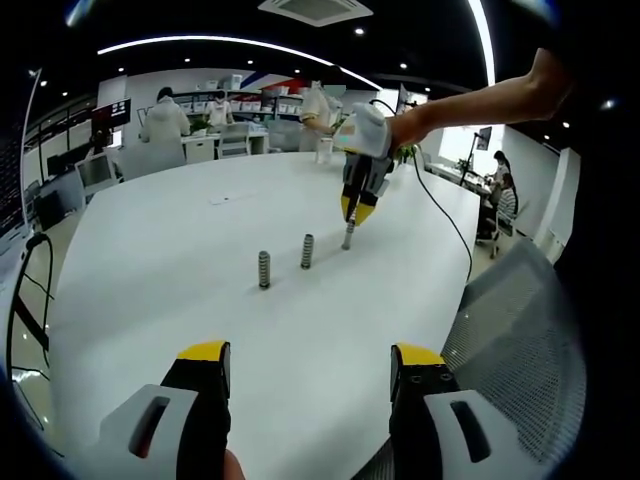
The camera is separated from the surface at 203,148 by 94.6 inches.
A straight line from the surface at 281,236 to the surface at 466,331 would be 15.9 inches long.
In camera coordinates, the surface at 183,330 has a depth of 8.2 inches.
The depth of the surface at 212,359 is 3.3 inches.
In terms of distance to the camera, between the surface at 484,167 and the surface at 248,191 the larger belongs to the surface at 484,167.
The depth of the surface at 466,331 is 11.4 inches.
